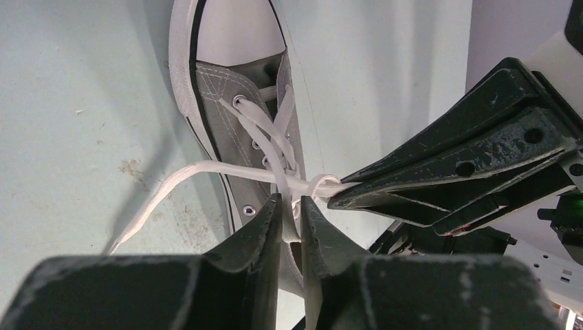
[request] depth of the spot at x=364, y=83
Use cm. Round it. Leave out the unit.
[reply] 35
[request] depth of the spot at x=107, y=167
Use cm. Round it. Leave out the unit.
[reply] 18
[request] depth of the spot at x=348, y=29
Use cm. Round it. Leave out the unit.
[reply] 31
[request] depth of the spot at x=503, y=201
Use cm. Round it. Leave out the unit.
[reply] 17
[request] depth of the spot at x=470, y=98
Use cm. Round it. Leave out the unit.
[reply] 16
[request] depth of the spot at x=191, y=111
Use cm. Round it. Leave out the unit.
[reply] 18
